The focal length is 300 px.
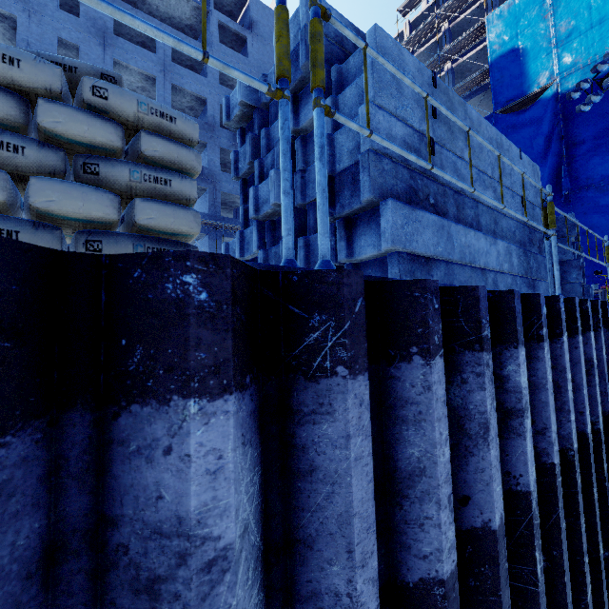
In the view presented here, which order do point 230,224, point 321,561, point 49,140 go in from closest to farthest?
point 321,561 → point 49,140 → point 230,224

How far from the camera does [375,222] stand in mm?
2461

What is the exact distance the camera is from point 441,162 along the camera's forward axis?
2.92 meters

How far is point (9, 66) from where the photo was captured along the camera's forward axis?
54.1 inches

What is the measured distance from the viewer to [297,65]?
120 inches

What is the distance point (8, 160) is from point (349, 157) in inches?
84.8

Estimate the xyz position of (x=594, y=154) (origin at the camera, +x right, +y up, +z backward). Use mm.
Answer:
(18243, 9436, -19172)

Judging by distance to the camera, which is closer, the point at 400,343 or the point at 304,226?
the point at 400,343

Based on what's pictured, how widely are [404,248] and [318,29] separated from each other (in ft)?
4.74

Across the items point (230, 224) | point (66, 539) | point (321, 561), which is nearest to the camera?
point (66, 539)

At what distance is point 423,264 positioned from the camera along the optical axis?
2584 millimetres

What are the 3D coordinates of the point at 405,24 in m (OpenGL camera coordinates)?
(10.72, 29.65, -32.22)

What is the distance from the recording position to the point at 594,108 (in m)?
19.2

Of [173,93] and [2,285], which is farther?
[173,93]

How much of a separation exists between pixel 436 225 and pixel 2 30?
3292 cm

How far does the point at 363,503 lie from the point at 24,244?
1.14 m

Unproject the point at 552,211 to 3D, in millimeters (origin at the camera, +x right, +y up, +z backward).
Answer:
(3045, 1140, -3740)

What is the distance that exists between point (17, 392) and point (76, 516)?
31 centimetres

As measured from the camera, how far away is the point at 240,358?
2.65 feet

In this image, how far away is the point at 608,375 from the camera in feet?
12.1

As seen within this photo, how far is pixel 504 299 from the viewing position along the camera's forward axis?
1.92 metres

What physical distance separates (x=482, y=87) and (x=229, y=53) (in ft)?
80.8

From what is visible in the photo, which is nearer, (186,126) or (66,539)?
(66,539)
